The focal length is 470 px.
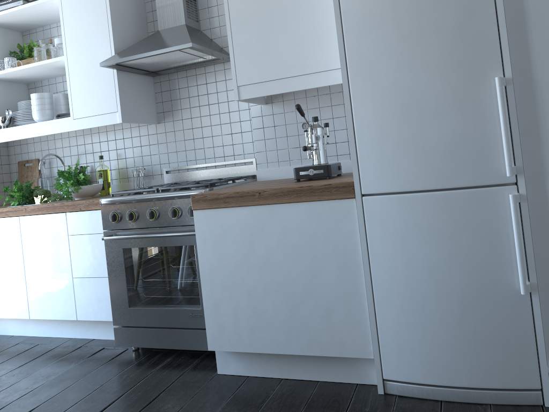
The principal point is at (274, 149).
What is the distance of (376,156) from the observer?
1.90 m

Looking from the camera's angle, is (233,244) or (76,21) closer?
(233,244)

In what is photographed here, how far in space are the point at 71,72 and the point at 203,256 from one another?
5.38 feet

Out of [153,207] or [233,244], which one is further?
[153,207]

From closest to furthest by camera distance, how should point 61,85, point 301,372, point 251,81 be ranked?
1. point 301,372
2. point 251,81
3. point 61,85

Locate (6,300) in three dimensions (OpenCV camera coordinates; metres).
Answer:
(-1.79, 1.00, 3.15)

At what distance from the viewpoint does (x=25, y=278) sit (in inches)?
122

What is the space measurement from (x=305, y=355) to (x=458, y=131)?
1187 millimetres

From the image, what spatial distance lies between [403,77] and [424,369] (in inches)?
45.0

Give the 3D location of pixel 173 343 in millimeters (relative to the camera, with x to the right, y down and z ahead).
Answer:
(-534, 1026, 2506)

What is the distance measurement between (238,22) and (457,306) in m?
1.68

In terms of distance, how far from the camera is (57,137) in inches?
142

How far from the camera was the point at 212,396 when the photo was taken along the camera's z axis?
6.82ft

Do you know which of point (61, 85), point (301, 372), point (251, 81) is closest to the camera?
point (301, 372)

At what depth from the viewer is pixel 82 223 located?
2.90 m

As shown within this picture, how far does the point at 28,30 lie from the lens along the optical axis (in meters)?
3.69

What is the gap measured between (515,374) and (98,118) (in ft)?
8.46

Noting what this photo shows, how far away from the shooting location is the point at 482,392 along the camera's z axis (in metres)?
1.78

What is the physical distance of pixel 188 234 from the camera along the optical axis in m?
2.39

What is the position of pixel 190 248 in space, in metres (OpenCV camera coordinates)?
(-0.44, 0.51, 2.46)

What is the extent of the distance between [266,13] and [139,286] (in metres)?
1.61

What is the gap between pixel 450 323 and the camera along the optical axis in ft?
5.92

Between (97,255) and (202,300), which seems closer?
(202,300)
